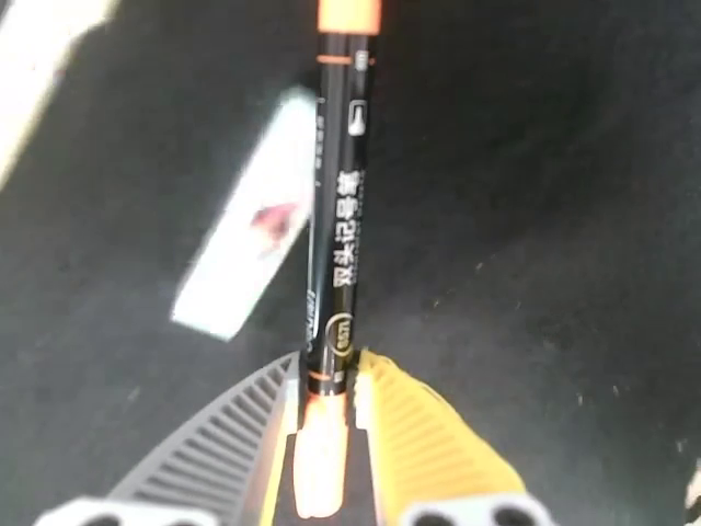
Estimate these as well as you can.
Question: Tell me if the white eraser located at (255, 243) is beyond 6 cm from the camera. (Y/N)
Answer: Y

Question: How far back from the lens is the black marker located at (341, 241)? Report lengths in cm. Digits only.
Answer: 10.9

Question: If you stretched a string from the white eraser located at (255, 243) straight to the black marker located at (341, 241), how long would it be? Report lengths in cm. Digits only.
Answer: 4.5

